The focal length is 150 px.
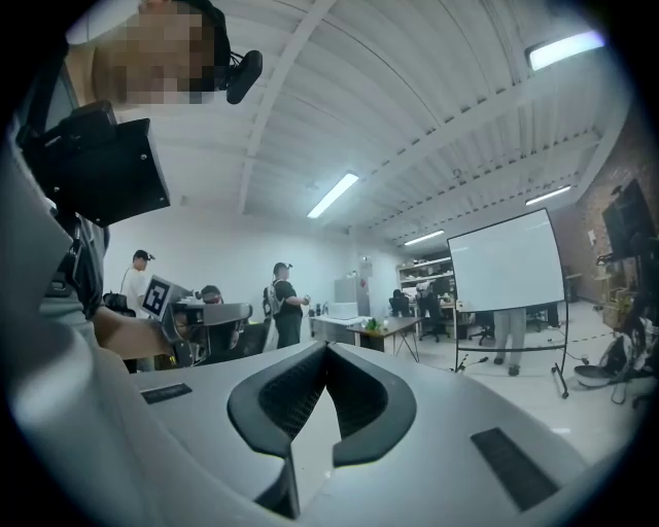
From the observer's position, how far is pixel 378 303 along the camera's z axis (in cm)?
539.3

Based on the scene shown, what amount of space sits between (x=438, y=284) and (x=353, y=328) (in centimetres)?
432.9

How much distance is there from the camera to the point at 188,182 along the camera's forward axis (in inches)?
102.18

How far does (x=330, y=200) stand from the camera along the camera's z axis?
2990 millimetres

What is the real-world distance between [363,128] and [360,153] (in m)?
0.539

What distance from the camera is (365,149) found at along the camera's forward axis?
243.1 cm

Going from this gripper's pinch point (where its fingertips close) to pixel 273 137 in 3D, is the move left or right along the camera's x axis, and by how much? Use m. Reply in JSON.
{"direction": "left", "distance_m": 0.840}

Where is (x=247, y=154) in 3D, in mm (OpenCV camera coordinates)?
(-1258, -1639, 2098)

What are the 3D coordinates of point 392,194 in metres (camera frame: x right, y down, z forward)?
(1.742, -1.631, 3.719)

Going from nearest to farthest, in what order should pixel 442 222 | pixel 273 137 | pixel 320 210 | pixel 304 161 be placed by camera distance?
pixel 273 137 < pixel 304 161 < pixel 320 210 < pixel 442 222

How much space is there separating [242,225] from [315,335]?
3513mm

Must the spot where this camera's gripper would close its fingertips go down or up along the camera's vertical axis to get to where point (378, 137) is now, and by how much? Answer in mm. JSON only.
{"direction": "up", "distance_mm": 2042}

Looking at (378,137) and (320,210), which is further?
(320,210)

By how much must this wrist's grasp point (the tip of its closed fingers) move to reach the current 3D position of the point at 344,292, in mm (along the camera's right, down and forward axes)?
(538, 985, 4268)

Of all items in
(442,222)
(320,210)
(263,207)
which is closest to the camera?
(320,210)

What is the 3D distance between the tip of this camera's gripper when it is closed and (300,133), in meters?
2.832

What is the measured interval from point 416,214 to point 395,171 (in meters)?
2.279

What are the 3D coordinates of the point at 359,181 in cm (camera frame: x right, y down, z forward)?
(77.9, -171.7, 332.9)

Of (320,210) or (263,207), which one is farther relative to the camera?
(263,207)

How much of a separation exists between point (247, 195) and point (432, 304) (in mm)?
5745

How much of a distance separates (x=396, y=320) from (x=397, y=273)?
4.338 meters

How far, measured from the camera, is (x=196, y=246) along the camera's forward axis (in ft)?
9.745

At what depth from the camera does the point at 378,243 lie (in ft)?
20.482

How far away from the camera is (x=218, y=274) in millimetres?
3129

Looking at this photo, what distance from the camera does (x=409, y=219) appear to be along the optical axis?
4859 millimetres

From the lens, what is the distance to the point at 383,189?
140.64 inches

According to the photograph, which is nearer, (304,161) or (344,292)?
(304,161)
